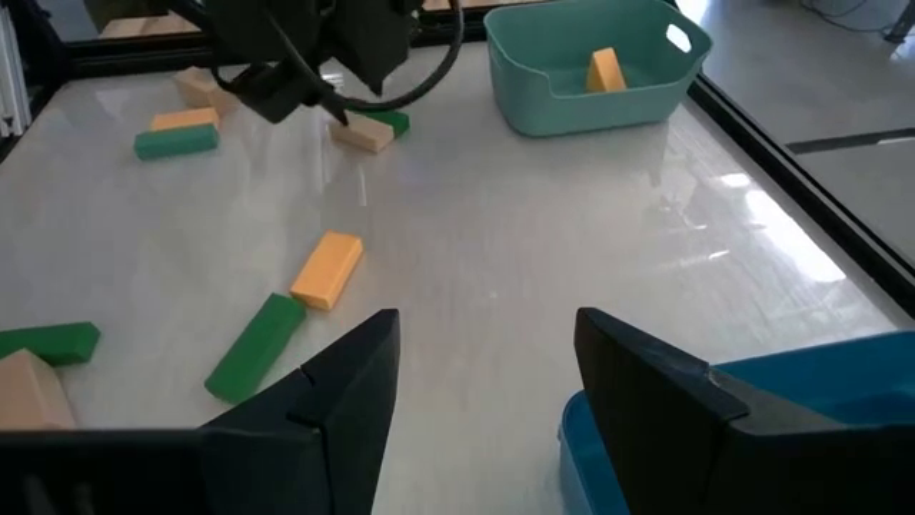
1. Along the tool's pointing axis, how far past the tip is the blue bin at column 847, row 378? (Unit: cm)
12.1 cm.
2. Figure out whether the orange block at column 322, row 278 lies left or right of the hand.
That's left.
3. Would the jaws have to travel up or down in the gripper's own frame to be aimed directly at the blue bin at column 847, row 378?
In the gripper's own frame, pointing straight at the blue bin at column 847, row 378 requires the gripper to move down.
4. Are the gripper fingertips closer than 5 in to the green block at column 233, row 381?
no
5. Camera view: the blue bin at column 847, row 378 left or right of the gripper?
Right, as far as I can tell.
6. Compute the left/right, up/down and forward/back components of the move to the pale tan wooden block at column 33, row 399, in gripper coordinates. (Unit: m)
Shift 0.243 m to the left, 0.110 m down and 0.114 m forward.
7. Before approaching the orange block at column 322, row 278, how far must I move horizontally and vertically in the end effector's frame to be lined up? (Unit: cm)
To line the gripper up with the orange block at column 322, row 278 in its own frame, it should move 10.4 cm to the left and 7.7 cm down.
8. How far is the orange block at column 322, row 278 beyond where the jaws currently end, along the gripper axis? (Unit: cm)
20.6 cm forward.
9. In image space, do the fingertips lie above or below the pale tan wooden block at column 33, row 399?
The fingertips appear above the pale tan wooden block at column 33, row 399 in the photo.
